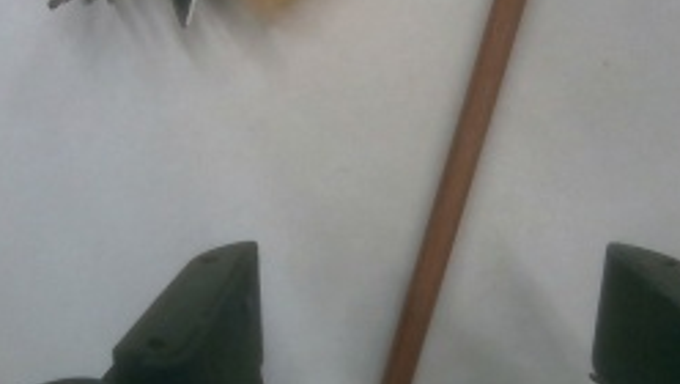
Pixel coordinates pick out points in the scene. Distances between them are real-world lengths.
- Give an estimate of the distance between pixel [338, 61] and pixel [292, 141].
- 2.1 cm
- Tell me how far into the scene pixel [239, 168] sits, measured from the camera.
- 13.7 cm
- Report the depth value at pixel [278, 308].
- 13.0 cm
- What's the camera's distance to pixel [165, 245]?
- 13.5 cm
- Give the depth of pixel [431, 113] relative to the camera.
- 13.5 cm
